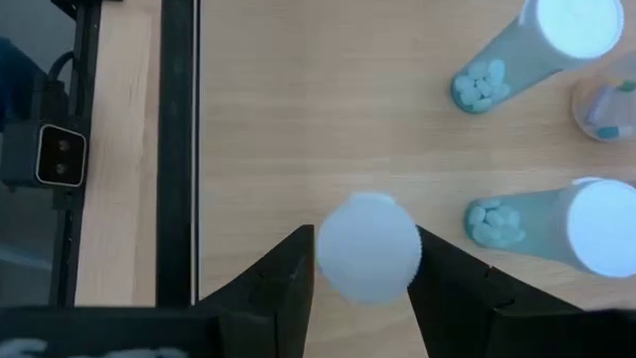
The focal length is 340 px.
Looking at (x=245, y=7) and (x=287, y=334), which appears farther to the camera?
(x=245, y=7)

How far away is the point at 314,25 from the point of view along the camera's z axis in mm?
153

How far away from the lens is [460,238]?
5.80 inches

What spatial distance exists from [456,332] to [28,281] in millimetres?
1219

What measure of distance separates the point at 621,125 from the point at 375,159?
0.106 meters

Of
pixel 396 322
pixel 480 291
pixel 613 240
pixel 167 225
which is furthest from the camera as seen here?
pixel 396 322

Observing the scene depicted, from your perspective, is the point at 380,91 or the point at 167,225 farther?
the point at 380,91

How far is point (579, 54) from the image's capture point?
96 millimetres

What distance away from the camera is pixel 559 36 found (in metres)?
0.097

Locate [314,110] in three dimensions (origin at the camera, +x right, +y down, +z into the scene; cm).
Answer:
(-0.1, -3.0, 15.0)

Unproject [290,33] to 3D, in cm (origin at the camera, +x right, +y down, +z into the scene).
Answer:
(-1.2, -6.5, 15.2)

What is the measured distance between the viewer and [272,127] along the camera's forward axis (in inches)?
5.84

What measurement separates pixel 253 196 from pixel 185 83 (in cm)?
5.2

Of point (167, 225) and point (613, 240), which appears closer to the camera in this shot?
point (613, 240)

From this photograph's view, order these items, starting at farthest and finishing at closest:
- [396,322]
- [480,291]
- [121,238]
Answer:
[121,238]
[396,322]
[480,291]

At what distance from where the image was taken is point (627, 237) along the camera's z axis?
0.088 m

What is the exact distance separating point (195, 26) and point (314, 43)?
0.172 feet

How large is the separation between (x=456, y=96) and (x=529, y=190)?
5.4 cm

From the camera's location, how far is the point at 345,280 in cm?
8.1

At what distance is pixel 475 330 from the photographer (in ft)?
0.204

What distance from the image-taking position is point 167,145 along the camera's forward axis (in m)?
0.113

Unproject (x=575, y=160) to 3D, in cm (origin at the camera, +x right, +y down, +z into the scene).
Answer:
(11.9, -0.9, 15.4)

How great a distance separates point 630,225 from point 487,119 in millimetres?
77
